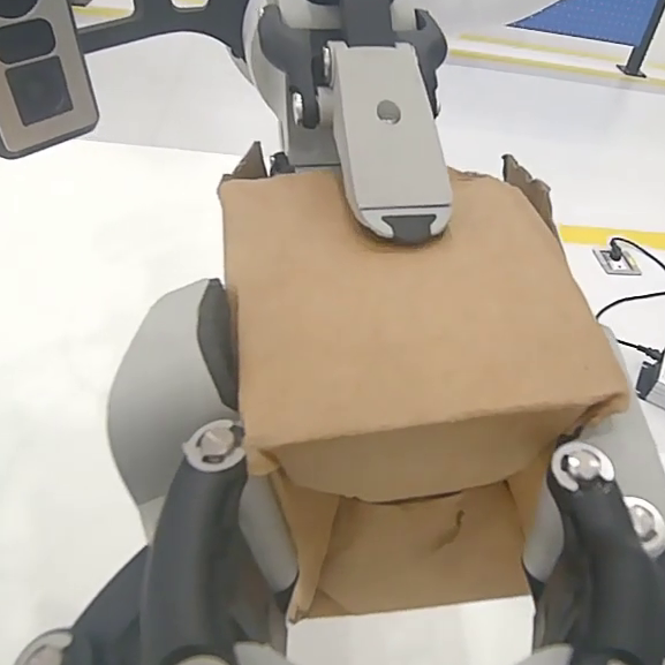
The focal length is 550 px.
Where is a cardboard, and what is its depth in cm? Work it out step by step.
Location: (409, 388)
Edges: (240, 399), (616, 362)
Apparent size = √((616 - 240)² + (399 - 362)²) = 378 px
Actual size ≈ 6.5 cm
Depth = focal length × actual size / apparent size = 550 × 6.5 / 378 = 9.5 cm
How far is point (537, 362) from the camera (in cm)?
9.7
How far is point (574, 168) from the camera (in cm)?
209.4
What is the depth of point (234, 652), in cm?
6.5
